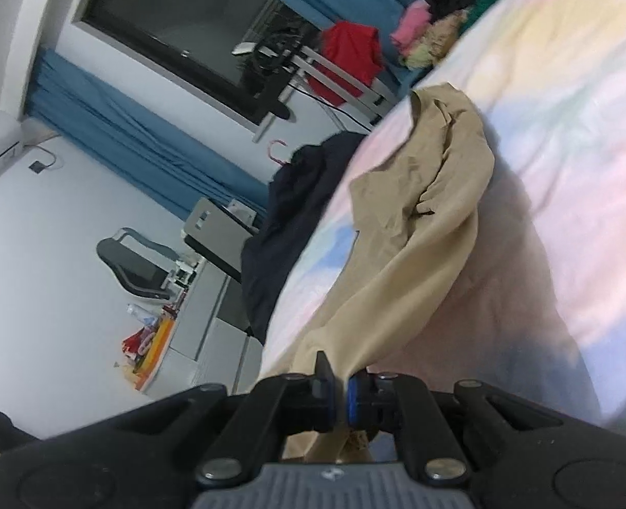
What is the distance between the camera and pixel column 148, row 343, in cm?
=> From the viewpoint of this photo, pixel column 148, row 343 is 147.8 centimetres away.
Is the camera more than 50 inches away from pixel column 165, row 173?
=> Yes
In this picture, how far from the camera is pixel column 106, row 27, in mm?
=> Pixel column 106, row 27 sits 1802 millimetres from the camera.
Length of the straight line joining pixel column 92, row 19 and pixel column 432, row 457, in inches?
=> The direct distance between pixel column 92, row 19 and pixel column 432, row 457 works out to 106.2 inches.
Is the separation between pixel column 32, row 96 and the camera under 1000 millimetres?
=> No
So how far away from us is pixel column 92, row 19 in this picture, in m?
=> The camera is separated from pixel column 92, row 19 by 1.765 metres.
